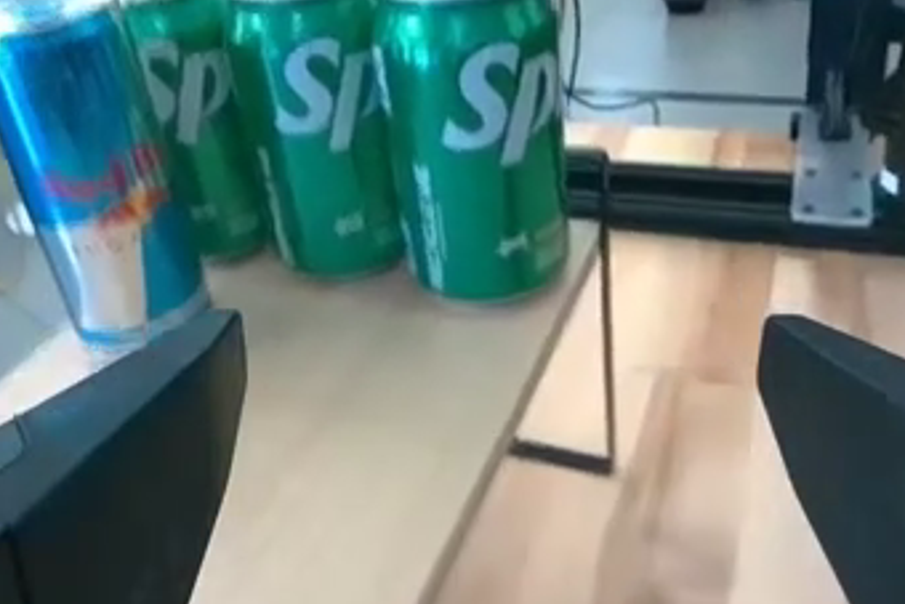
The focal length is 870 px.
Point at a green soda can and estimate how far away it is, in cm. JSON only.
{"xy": [467, 30], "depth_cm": 27.9}
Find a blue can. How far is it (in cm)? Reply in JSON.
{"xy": [54, 59], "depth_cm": 26.6}
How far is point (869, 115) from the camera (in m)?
0.556
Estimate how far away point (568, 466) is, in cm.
44.7
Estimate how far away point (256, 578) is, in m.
0.237
